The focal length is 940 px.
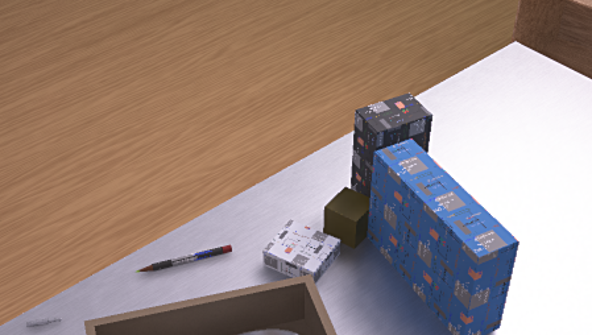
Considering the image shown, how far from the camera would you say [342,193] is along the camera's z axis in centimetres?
139.4

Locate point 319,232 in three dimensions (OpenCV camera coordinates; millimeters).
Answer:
(34, 94, 1367)

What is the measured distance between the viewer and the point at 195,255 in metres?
1.355

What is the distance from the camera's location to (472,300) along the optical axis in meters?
1.194

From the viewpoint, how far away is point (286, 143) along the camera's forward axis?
2810mm

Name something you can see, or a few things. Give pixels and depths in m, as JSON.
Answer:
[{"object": "pen", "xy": [187, 259], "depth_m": 1.351}, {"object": "cube", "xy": [347, 216], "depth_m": 1.355}]

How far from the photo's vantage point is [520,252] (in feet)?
4.533

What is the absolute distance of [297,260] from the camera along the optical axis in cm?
132.3

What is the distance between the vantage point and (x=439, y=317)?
4.196ft

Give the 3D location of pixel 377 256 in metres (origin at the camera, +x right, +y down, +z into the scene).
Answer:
(0.118, 0.129, 1.372)

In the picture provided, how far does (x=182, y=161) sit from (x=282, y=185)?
128.9cm

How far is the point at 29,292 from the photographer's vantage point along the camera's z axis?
2339 mm
